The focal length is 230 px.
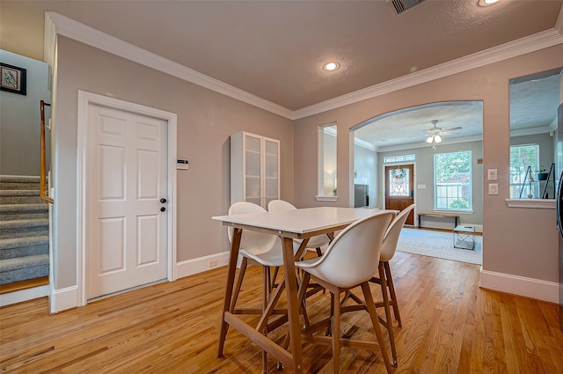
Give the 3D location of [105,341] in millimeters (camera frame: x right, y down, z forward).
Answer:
(-1288, 1131, 1692)

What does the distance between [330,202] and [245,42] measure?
2.70m

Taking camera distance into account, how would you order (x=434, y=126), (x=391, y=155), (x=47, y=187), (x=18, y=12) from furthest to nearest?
(x=391, y=155) > (x=434, y=126) > (x=47, y=187) > (x=18, y=12)

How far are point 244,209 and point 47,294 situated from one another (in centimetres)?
236

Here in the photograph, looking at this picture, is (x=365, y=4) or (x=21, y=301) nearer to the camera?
(x=365, y=4)

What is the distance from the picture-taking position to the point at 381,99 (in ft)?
11.2

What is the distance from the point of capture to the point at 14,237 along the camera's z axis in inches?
107

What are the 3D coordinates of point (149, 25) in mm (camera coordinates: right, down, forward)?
(-1238, -1515, 2182)

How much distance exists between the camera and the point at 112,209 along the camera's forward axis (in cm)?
246

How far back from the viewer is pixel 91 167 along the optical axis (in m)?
2.32

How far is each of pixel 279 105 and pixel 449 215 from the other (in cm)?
582

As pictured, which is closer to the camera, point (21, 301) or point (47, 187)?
point (21, 301)

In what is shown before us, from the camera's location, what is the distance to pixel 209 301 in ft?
7.55

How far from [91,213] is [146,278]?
94cm

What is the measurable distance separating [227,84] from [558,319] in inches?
169

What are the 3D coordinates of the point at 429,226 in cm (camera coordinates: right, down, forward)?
(445, 119, 696)

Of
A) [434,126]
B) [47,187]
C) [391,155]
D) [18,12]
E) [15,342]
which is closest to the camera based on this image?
[15,342]

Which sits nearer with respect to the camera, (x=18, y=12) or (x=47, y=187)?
(x=18, y=12)

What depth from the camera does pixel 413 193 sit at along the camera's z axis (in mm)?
7340

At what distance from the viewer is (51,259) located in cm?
230

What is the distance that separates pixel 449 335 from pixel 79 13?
4.04 metres

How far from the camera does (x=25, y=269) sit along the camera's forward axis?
2.45 meters

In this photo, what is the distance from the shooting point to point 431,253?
4074 mm
